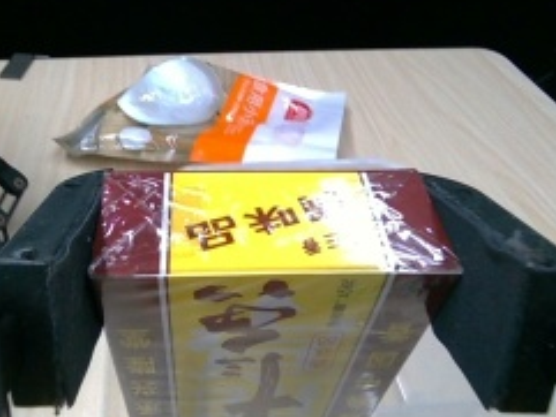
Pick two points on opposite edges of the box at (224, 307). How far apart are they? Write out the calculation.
Real size ≈ 5.5 cm
Edges: (104, 307), (434, 307)
Size in the image = 434 − 104 = 330 px
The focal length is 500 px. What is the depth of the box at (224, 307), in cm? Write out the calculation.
Depth = focal length × real size / size in the image = 500 × 5.5 / 330 = 8.3 cm
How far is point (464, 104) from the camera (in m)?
0.474
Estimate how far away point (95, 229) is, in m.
0.082
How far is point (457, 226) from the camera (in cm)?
8.1
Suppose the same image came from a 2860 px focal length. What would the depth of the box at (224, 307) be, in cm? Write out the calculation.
Depth = focal length × real size / size in the image = 2860 × 5.5 / 330 = 47.7 cm
